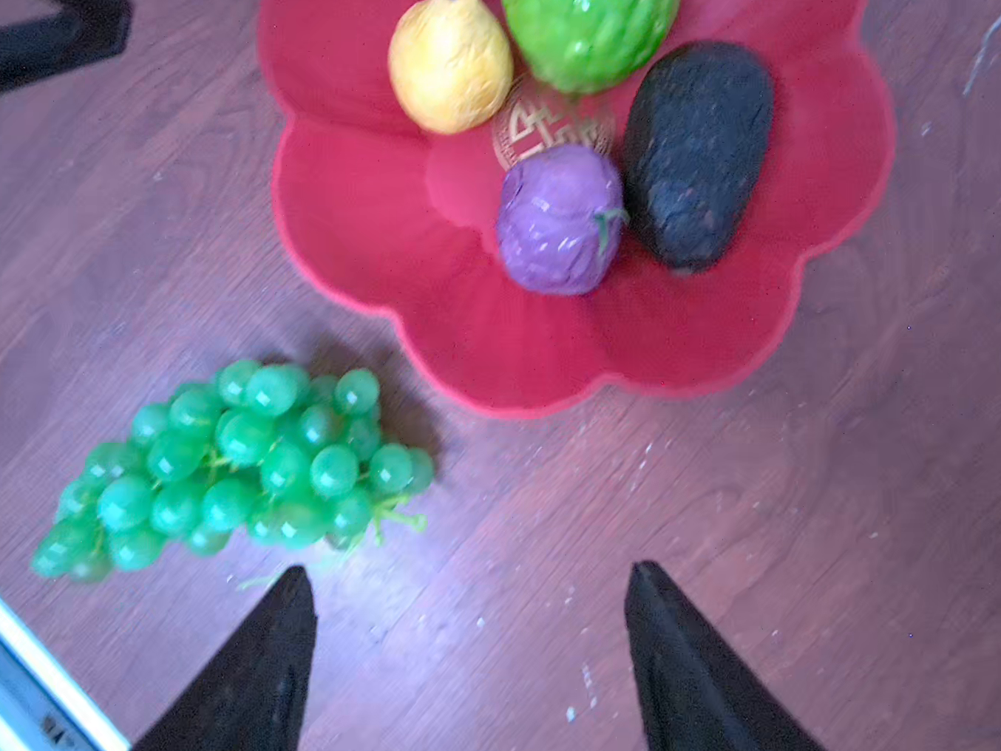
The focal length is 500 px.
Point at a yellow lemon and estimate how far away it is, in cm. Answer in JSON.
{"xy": [451, 72], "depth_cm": 20.6}
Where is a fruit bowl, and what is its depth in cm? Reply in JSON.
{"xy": [557, 351], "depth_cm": 21.1}
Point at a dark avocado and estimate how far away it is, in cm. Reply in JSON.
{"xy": [695, 152], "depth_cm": 19.2}
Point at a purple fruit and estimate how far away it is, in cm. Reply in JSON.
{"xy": [559, 220], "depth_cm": 19.6}
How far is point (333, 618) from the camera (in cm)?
24.3
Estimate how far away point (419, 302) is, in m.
0.213
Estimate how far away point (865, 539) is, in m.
0.237
